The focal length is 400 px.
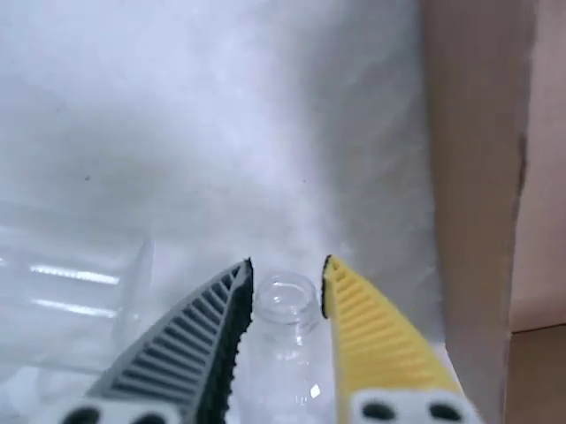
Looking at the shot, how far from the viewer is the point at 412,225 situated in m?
0.133

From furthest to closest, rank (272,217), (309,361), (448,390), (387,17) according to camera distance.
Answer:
(309,361), (272,217), (387,17), (448,390)

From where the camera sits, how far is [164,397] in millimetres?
79

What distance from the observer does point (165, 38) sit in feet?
0.330

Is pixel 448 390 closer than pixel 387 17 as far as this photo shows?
Yes

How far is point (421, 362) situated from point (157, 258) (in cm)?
8.9

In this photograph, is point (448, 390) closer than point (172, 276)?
Yes

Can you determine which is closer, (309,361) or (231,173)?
(231,173)

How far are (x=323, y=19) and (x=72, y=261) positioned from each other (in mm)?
110

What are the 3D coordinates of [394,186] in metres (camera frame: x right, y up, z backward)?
(0.035, 0.007, -0.125)

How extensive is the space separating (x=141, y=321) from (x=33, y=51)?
9.7 centimetres

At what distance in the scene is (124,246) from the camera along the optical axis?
13.2 centimetres

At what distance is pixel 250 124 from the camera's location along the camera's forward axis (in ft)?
0.371

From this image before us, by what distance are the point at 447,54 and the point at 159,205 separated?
9.1 cm

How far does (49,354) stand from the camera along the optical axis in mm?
158

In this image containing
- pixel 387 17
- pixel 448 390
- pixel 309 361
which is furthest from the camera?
pixel 309 361

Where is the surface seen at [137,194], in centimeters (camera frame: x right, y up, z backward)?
(-4.5, 0.5, -12.3)

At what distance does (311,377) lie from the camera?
17.2 centimetres

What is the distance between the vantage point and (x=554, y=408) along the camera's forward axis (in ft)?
0.444

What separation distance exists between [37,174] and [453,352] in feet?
0.509

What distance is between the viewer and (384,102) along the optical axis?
0.111 m

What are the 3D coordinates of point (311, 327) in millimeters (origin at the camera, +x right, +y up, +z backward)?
(11, -46, -156)
